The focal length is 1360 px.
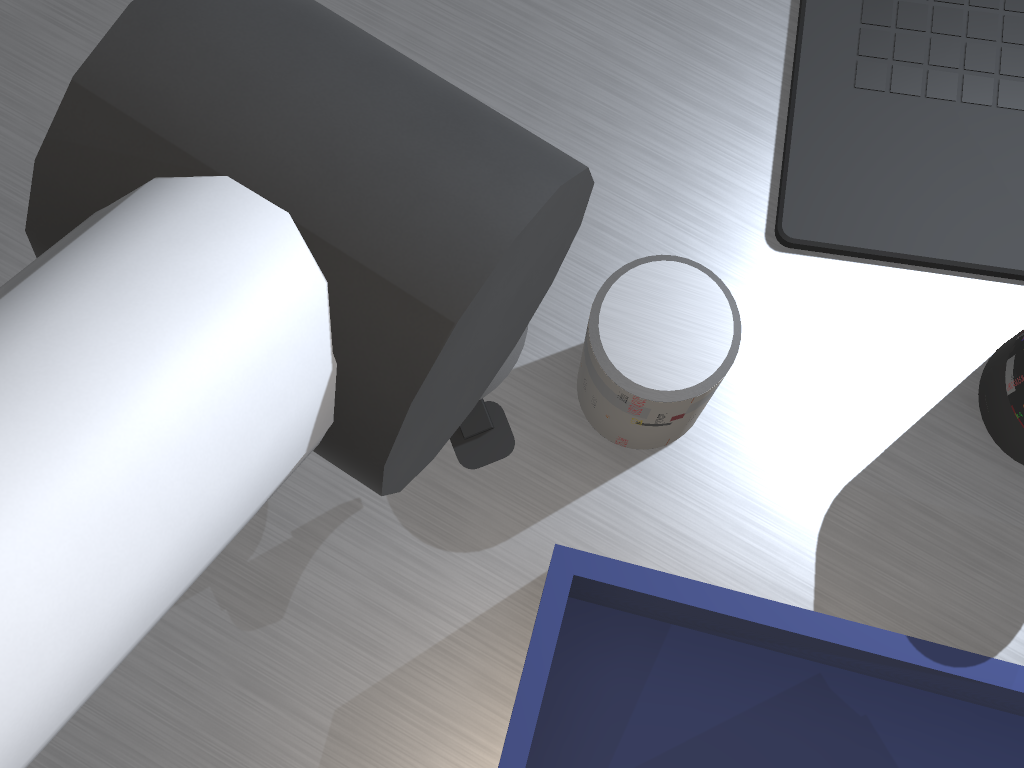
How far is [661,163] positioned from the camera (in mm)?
732

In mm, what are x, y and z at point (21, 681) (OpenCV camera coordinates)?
(-93, 56, 258)

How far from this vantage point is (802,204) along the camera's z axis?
714 mm

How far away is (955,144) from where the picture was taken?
72.1 centimetres

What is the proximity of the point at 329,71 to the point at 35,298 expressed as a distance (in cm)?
9.2

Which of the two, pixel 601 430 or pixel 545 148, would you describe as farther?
pixel 601 430

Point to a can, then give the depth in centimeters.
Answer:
[656, 350], 58.3 centimeters

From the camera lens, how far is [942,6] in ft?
2.42

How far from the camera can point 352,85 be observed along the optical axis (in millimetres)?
333

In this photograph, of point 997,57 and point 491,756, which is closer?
point 491,756

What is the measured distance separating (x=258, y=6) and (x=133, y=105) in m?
0.04

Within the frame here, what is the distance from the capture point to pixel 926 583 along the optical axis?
2.235 feet

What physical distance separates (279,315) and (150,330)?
0.102ft

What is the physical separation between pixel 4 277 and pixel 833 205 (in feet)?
1.43

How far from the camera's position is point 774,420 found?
700 millimetres

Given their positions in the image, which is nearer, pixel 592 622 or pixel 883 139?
pixel 592 622

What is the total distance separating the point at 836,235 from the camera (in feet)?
2.33

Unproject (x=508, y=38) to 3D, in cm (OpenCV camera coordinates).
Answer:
(-0.2, -19.0, 74.8)
